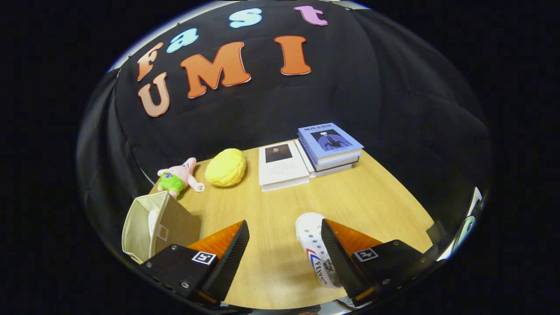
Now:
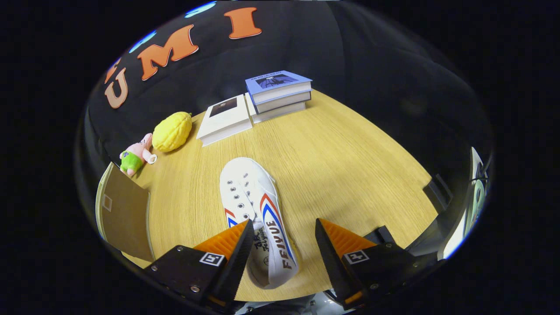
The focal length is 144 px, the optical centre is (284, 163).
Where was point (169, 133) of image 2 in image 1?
[229, 172]
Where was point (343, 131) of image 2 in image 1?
[381, 192]
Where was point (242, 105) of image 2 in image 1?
[298, 157]
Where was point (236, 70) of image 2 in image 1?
[286, 110]
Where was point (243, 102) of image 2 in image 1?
[297, 153]
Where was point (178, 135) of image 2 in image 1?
[237, 176]
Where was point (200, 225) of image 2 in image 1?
[272, 259]
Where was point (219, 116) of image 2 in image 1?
[278, 165]
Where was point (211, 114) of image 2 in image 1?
[266, 159]
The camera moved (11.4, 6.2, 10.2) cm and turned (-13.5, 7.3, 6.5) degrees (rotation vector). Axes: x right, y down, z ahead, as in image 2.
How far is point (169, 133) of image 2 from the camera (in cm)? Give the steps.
Same point in image 1: (229, 172)
Lens distortion: too large to triangulate
Estimated depth: about 34.9 cm
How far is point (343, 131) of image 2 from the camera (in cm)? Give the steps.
Same point in image 1: (381, 192)
Lens distortion: too large to triangulate
Estimated depth: about 29.4 cm
